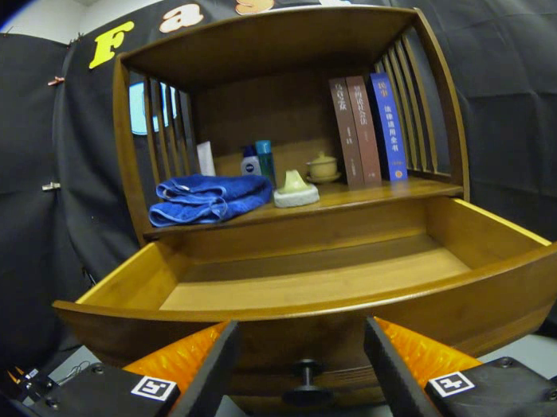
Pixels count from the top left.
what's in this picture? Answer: a gripper faces a wooden cabinet with an empty open drawer, and the shelf above it holds a blue towel, some bottles, a small lidded pot and a few thick books.
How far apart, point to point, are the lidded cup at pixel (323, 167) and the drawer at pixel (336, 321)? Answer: 49.7 cm
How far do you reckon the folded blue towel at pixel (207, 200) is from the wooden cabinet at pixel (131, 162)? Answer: 16.0 cm
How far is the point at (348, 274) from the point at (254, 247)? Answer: 19.3 cm
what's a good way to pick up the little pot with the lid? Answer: grip it gently around the body rather than by the knob on top, since the lid could lift off.
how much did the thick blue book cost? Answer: i can't tell its price from the photo.
